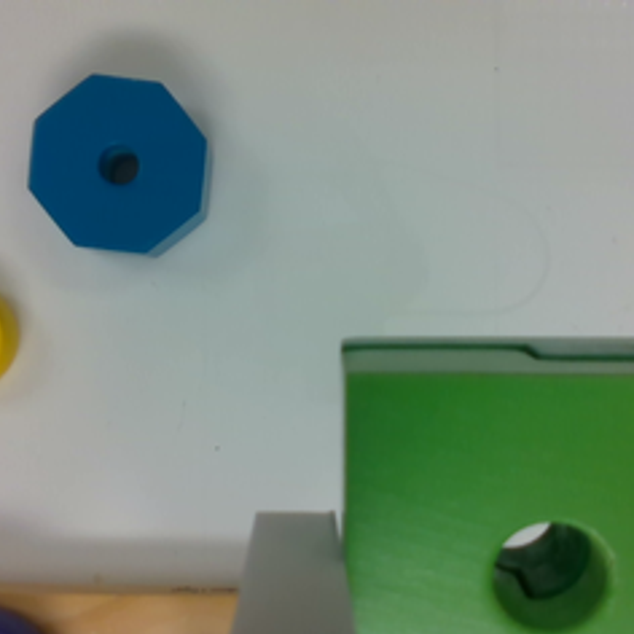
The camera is 367 mm above the tabletop.
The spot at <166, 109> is 27 mm above the tabletop.
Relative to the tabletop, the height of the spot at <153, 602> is 18 mm.
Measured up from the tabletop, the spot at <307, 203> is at 0 mm.
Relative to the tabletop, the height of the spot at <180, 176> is 28 mm.
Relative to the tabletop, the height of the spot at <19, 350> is 0 mm.
